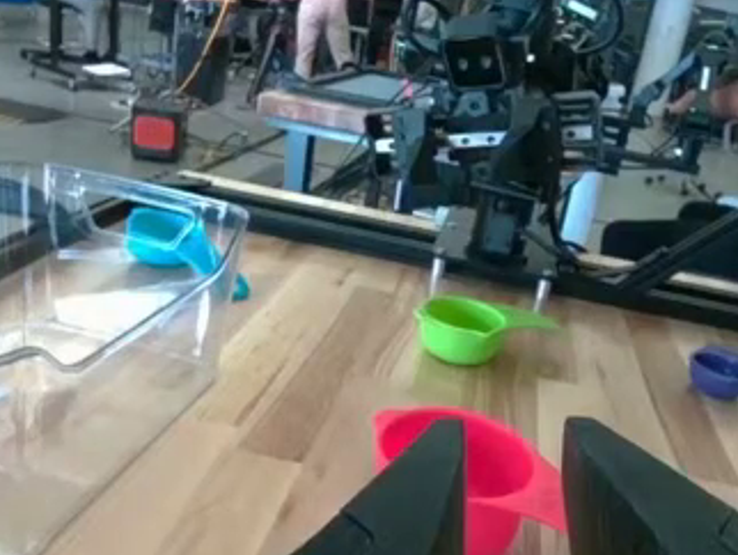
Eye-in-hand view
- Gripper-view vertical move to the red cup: down
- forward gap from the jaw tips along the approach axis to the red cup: 19 centimetres
